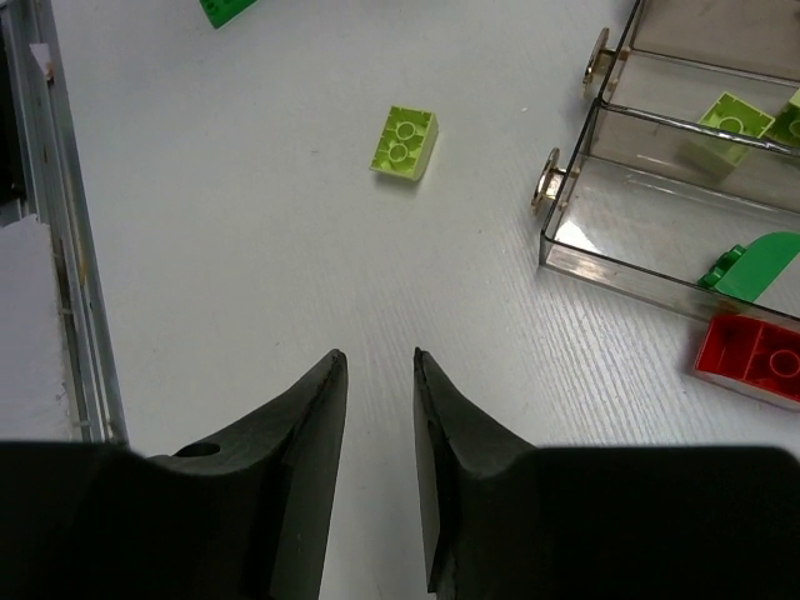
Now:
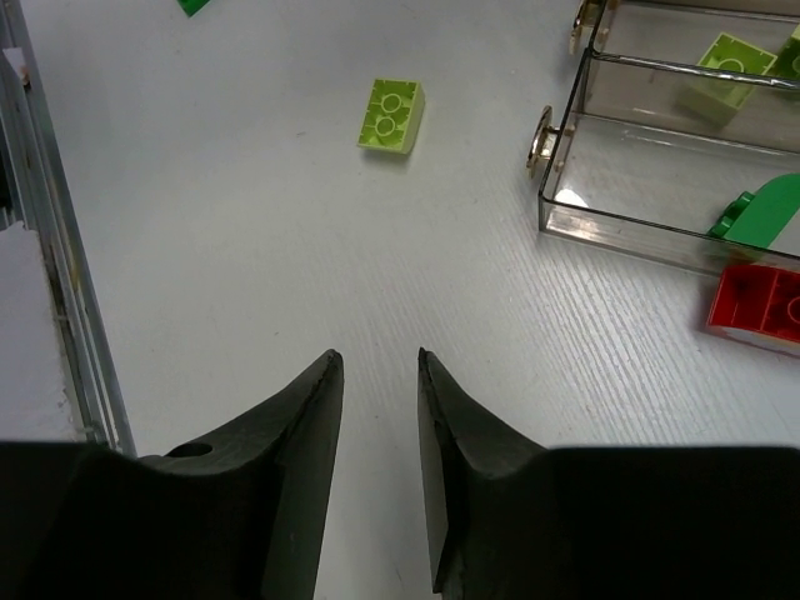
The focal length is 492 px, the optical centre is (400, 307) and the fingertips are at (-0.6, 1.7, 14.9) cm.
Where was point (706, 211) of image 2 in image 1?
[700, 259]
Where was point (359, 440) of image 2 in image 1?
[351, 455]
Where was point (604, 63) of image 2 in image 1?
[611, 113]
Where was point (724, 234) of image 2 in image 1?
[715, 284]
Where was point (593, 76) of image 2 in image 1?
[600, 123]
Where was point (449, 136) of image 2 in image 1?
[459, 166]
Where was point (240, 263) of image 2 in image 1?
[246, 272]
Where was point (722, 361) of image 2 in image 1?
[705, 405]
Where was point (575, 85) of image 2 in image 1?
[583, 132]
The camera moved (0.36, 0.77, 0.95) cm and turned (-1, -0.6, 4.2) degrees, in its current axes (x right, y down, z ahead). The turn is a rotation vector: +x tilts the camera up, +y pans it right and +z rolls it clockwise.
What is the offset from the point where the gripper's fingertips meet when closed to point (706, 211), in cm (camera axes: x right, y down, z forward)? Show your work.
Match in image 1: (700, 259)
Lens distortion: small
With the camera's turn undone = (700, 259) rotated by (1, 0.6, -4.2) degrees = (703, 228)
Parallax in y = 228 - 211 = 17 px
Pixels from centre = 228 - 307 = -79 px
Depth = (focal length * move down - pixels from centre * move ahead) / parallax = (492 * 0.77 - (-79) * 0.95) / 17 = (378.84 - (-75.05)) / 17 = 453.89 / 17 = 26.7 cm
Right of the camera ~ 16.9 cm
Down from the camera ~ -5.3 cm
Offset = (right, down, depth) - fingertips = (16.9, -5.3, 26.7) - (-0.6, 1.7, 14.9) = (17.5, -7.0, 11.8) cm
Between the fingers? no
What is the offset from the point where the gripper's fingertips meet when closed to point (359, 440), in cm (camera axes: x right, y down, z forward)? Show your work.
Match in image 1: (351, 455)
Lens distortion: small
With the camera's turn undone = (351, 455) rotated by (1, 0.6, -4.2) degrees = (367, 449)
Parallax in y = 449 - 440 = 9 px, too small to triangulate
Depth ~ 31.1 cm
Right of the camera = (x - centre x) * depth / focal length = (359 - 400) * 31.1 / 492 = -2.6 cm
Down from the camera = (y - centre y) * depth / focal length = (440 - 307) * 31.1 / 492 = 8.4 cm
Offset = (right, down, depth) - fingertips = (-2.6, 8.4, 31.1) - (-0.6, 1.7, 14.9) = (-2.0, 6.7, 16.2) cm
Between the fingers? no
